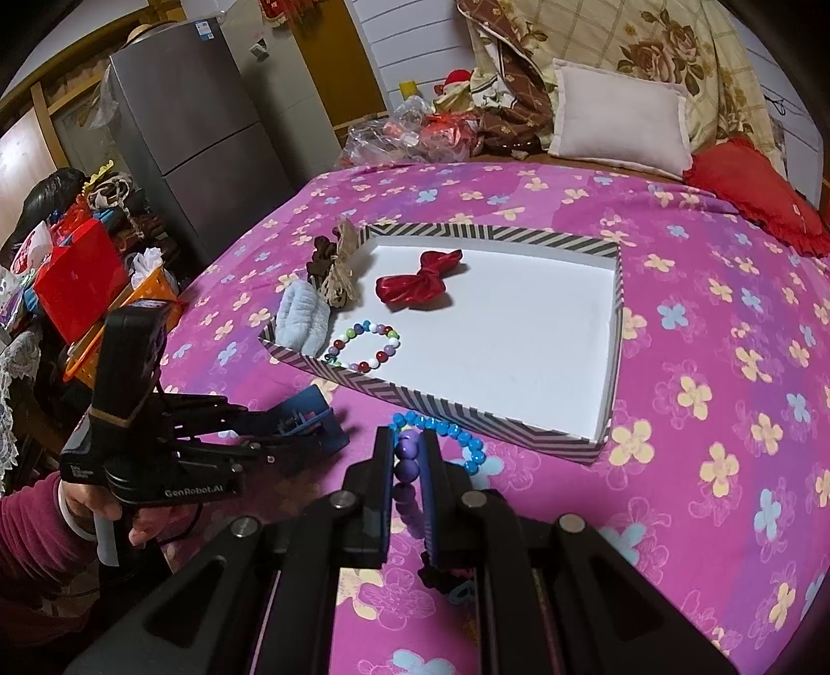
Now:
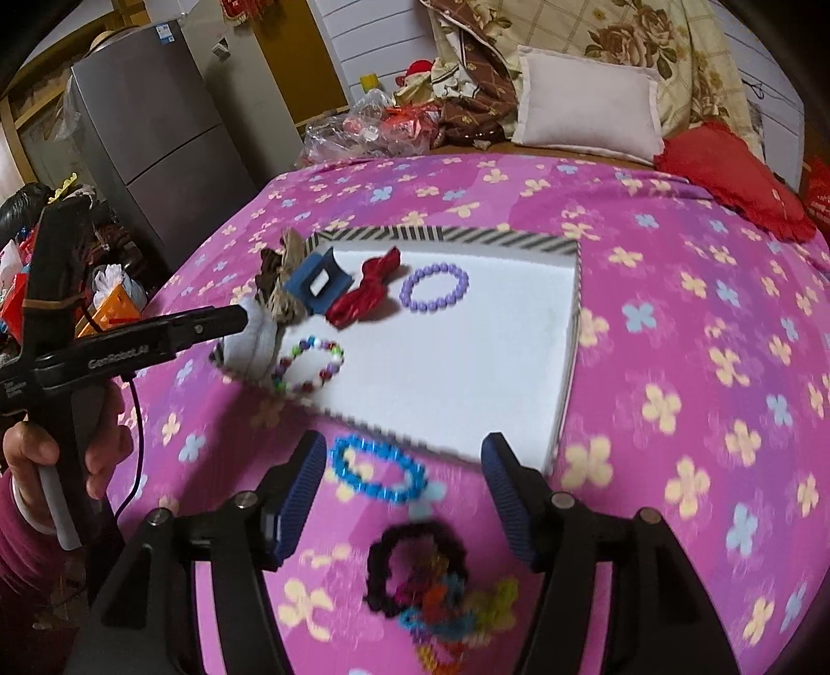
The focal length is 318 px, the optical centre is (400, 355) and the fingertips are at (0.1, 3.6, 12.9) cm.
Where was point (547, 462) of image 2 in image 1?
[597, 440]
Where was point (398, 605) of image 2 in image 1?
[454, 579]
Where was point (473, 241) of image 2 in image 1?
[522, 241]
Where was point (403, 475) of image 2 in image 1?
[461, 451]
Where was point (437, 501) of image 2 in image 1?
[495, 475]
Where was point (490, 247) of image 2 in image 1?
[538, 247]
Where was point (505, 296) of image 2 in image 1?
[552, 291]
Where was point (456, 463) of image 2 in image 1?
[514, 439]
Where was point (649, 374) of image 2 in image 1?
[683, 366]
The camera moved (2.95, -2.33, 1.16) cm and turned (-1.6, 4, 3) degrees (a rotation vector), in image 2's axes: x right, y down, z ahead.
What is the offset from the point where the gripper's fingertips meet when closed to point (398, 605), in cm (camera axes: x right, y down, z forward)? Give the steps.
Match in image 1: (454, 579)
Lens distortion: too large to triangulate
Estimated depth: about 14.4 cm
Right of the camera: about -0.1 cm
Down from the camera: about 14.6 cm
Offset = (right, down, depth) - fingertips = (-0.1, 14.6, 14.4) - (0.1, 3.6, 12.9) = (-0.2, 11.0, 1.5) cm
Would the fingertips close on that exact spot? no
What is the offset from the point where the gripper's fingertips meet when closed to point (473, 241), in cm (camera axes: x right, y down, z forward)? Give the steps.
Match in image 1: (522, 241)
Lens distortion: too large to triangulate
Estimated depth: about 31.5 cm
Right of the camera: about 7.8 cm
Down from the camera: about -12.0 cm
Offset = (right, down, depth) - fingertips = (7.8, -12.0, 31.5) - (0.1, 3.6, 12.9) = (7.7, -15.6, 18.6) cm
Would the fingertips close on that exact spot? no
